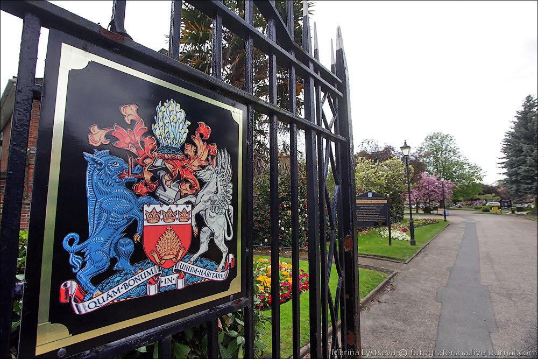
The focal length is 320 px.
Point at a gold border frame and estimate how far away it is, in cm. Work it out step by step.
Position in the image: (59, 331)
Edges: (89, 337), (126, 66)
Size in pixels = sqrt((126 - 89)^2 + (337 - 66)^2) = 274 px
Real size ≈ 62.7 cm
Distance from the camera = focal length * real size / size in pixels = 320 * 62.7 / 274 = 73.2 cm
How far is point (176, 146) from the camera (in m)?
0.929
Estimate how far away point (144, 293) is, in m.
0.848
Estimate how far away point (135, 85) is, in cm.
86.2
